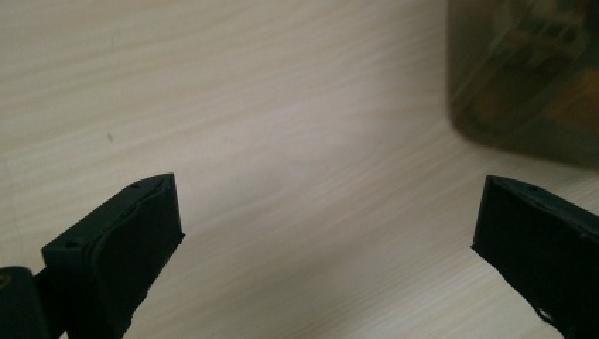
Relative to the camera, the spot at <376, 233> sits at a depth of 181mm.
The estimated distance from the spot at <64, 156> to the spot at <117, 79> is 61mm.
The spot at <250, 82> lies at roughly 209mm from the camera.
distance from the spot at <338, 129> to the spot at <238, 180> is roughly 74mm
